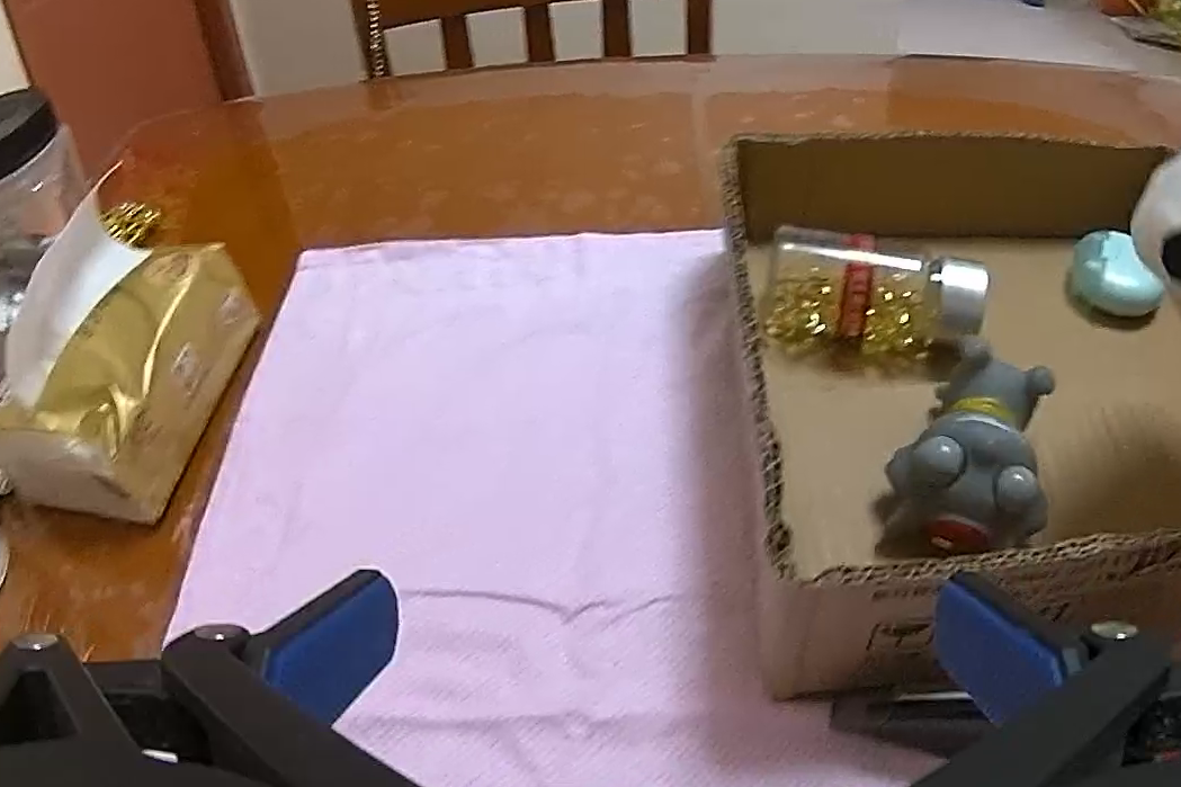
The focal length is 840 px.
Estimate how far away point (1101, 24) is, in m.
2.781
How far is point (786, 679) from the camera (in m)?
0.244
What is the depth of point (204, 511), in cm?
31.5
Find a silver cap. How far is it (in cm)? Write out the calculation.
Position in the image: (960, 282)
Endpoints: (960, 259), (960, 336)
Span in pixels = 336 - 259 = 77 px
True span ≈ 3.2 cm
Depth = focal length * true span / span in pixels = 840 * 3.2 / 77 = 34.9 cm
